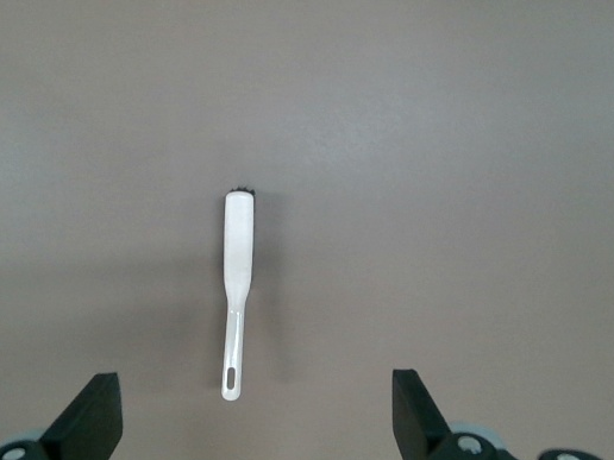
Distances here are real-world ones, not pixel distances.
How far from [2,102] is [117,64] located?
17.6 centimetres

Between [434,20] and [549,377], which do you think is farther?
[549,377]

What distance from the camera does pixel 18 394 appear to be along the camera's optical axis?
2.227ft

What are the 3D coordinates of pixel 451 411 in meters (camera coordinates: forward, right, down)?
(0.710, 0.217, 0.273)

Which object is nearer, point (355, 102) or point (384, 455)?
point (355, 102)

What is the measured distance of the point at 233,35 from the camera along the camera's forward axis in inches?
25.13

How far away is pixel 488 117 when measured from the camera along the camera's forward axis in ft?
2.19

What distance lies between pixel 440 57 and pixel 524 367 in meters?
0.47

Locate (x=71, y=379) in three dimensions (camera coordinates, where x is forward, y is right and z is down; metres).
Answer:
(0.680, -0.352, 0.225)

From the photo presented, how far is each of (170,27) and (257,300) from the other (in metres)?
0.41

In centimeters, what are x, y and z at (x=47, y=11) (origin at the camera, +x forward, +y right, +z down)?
(62.3, -37.1, -31.2)

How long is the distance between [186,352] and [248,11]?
50.4 centimetres

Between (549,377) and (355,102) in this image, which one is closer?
(355,102)

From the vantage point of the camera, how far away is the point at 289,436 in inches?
27.72

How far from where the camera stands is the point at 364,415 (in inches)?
27.77

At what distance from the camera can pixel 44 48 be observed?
0.63 metres

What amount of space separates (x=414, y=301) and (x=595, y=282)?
0.27m

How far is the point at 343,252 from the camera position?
67.8 centimetres

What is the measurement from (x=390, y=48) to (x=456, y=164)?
0.19m

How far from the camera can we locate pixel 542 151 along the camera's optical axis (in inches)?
26.54

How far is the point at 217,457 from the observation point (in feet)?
2.31
